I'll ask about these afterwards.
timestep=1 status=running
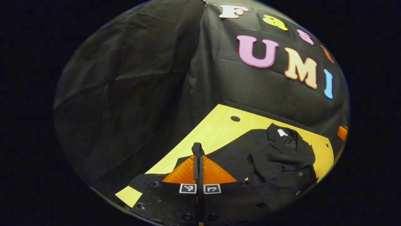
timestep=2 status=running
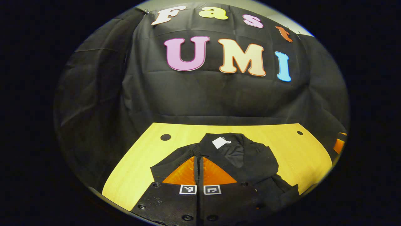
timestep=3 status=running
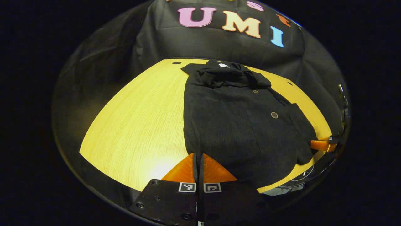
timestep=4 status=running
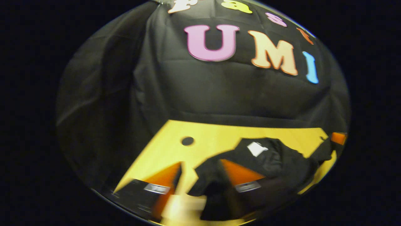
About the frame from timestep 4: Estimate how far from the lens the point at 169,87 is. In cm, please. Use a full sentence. The camera sees the point at 169,87 at a depth of 59.1 centimetres.
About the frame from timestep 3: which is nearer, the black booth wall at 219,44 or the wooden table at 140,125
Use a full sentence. Looking at the black booth wall at 219,44 and the wooden table at 140,125, what sits nearer the lens is the wooden table.
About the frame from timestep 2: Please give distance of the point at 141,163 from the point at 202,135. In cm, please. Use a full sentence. The distance from the point at 141,163 to the point at 202,135 is 30.9 centimetres.
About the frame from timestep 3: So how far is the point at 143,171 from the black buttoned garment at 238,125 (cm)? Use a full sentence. A straight line from the point at 143,171 to the black buttoned garment at 238,125 would be 18.7 centimetres long.
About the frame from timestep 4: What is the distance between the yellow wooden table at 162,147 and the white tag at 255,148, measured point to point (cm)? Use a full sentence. The straight-line distance between the yellow wooden table at 162,147 and the white tag at 255,148 is 32.6 centimetres.
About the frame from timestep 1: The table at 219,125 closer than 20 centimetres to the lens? No
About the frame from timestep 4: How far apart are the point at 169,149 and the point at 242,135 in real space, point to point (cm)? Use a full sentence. The estimated distance from the point at 242,135 to the point at 169,149 is 29.0 centimetres.
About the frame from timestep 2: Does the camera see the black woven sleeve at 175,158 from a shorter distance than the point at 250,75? Yes
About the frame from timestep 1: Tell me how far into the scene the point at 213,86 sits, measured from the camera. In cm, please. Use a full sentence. The point at 213,86 sits 79.1 centimetres from the camera.
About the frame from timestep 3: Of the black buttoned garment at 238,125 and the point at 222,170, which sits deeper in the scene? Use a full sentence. Of the black buttoned garment at 238,125 and the point at 222,170, the one sitting further away is the black buttoned garment at 238,125.
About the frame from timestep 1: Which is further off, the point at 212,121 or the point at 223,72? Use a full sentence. Checking the point at 212,121 against the point at 223,72, the farther from the camera turns out to be the point at 223,72.
